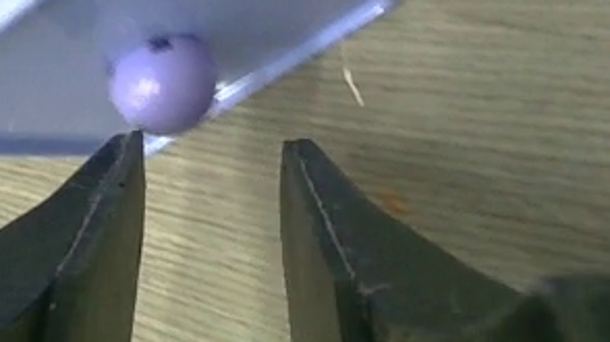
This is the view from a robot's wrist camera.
(1) If you stood beside the camera facing the same way as the lens, which side is the purple knob on, right or left?
Solution: Left.
(2) Which way should the purple knob slide to reach the nearer side edge of the photo, left or right?
Solution: Left.
